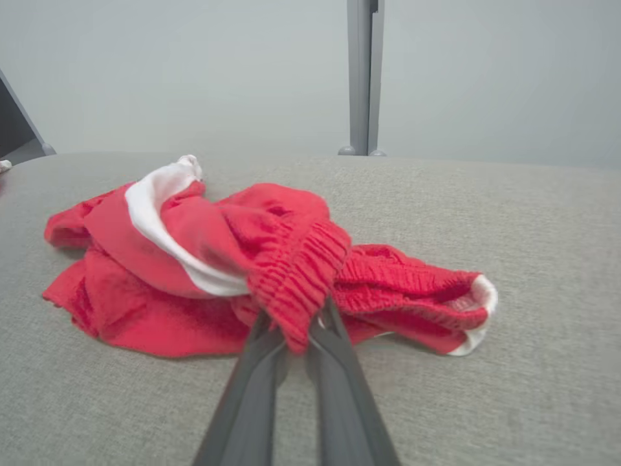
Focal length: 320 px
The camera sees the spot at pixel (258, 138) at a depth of 30 inches.
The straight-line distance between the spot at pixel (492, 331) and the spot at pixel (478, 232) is 3 inches.
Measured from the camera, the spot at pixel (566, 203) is 10 inches away.
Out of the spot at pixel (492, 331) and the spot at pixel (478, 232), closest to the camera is the spot at pixel (492, 331).
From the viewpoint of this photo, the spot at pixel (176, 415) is 6 inches away.
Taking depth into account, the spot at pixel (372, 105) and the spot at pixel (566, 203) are 17 inches apart.
